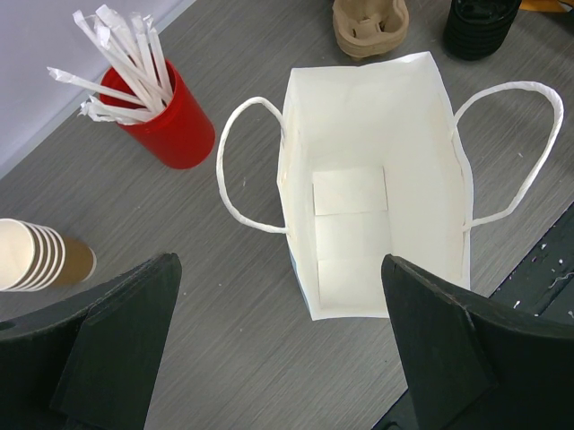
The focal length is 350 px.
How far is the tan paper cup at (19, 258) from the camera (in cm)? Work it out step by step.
Physical size ≈ 7.5 cm
Endpoints: (19, 221), (19, 283)
Size in pixels = 283 - 221 = 62 px
Distance = focal length * physical size / size in pixels = 350 * 7.5 / 62 = 42.3 cm
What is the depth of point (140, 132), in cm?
44.5
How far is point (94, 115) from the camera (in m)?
0.379
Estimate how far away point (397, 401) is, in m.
0.468
